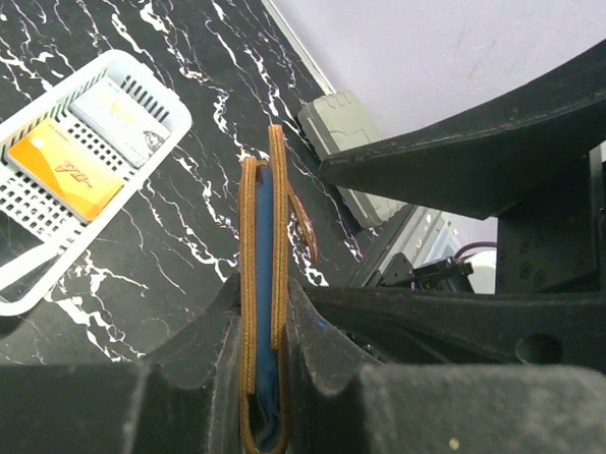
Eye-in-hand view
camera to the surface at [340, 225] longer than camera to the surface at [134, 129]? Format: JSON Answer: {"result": true}
